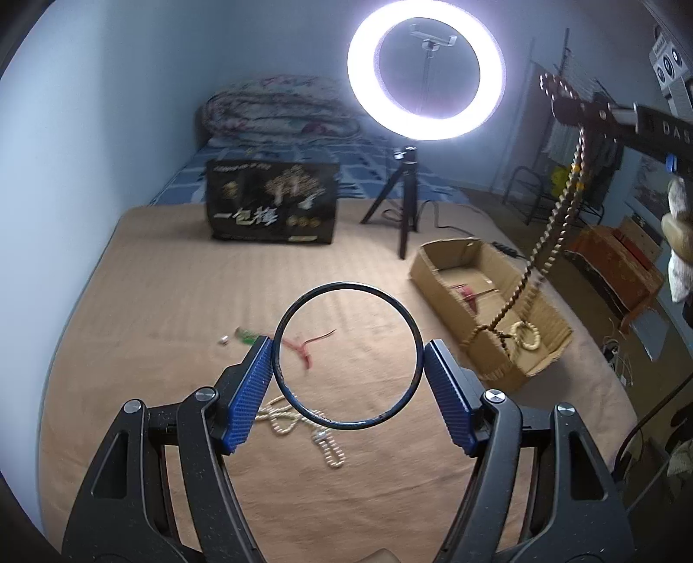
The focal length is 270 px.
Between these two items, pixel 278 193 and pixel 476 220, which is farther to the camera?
pixel 476 220

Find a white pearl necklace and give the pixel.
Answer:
(329, 451)

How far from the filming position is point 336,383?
0.282 meters

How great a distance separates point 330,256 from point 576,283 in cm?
156.8

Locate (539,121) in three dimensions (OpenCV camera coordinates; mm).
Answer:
(1720, -1357, 1630)

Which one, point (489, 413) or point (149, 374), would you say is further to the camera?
point (149, 374)

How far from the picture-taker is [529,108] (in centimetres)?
153.9

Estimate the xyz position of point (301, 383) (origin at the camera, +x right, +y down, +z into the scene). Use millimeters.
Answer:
(-52, 122, 276)

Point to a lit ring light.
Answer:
[427, 72]

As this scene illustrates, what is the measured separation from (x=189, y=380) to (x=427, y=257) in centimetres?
39.1

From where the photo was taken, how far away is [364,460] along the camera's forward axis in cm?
21.8

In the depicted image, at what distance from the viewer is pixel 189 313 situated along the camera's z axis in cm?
31.8

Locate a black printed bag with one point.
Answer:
(273,202)

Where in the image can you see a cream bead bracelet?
[526, 336]

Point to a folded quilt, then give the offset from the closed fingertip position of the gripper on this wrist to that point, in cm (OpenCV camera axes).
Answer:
(277,108), offset (-29.2, -72.5, 81.0)

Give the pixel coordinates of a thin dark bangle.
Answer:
(299, 401)

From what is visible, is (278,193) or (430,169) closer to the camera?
(278,193)

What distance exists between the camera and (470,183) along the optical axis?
199.1 centimetres

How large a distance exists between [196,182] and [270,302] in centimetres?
57.8

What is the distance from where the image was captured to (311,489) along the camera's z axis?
18.7 cm

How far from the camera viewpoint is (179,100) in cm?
64.3

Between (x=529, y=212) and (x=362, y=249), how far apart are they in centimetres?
198.8

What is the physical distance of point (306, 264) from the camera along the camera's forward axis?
1.425ft
